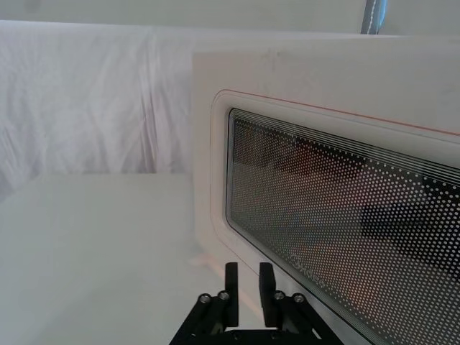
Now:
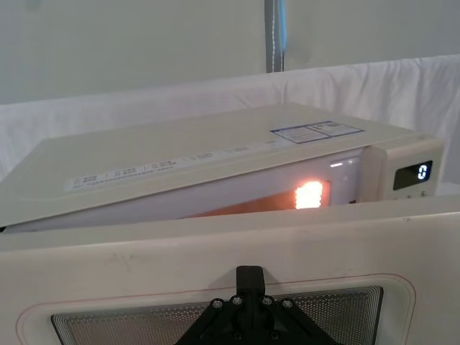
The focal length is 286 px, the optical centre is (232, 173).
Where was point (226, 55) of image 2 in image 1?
[325, 25]
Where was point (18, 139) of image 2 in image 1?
[165, 53]
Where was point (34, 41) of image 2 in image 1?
out of view
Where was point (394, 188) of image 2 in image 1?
out of view
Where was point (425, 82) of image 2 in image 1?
out of view
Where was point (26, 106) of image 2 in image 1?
[176, 29]
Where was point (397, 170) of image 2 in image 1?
out of view
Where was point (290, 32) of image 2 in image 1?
[389, 10]
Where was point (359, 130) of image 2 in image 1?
out of view
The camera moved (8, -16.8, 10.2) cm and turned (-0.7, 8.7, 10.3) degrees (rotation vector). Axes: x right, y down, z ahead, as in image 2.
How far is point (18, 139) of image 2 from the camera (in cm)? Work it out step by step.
Match in image 1: (165, 53)
Lens distortion: small
Corrected for the turn = (165, 53) rotated by (0.7, -8.7, -10.3) degrees = (94, 61)
Parallax in y = 61 - 139 = -78 px
Pixels from centre = 61 - 173 = -112 px
Depth = (focal length * move down - pixels from centre * move ahead) / parallax = (286 * (-16.8) - (-112) * 10.2) / (-78) = (-4804.8 - (-1142.4)) / (-78) = -3662.4 / (-78) = 47.0 cm
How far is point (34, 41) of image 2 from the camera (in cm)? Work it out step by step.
Match in image 1: out of view, so can't triangulate
Depth ≈ 64.1 cm
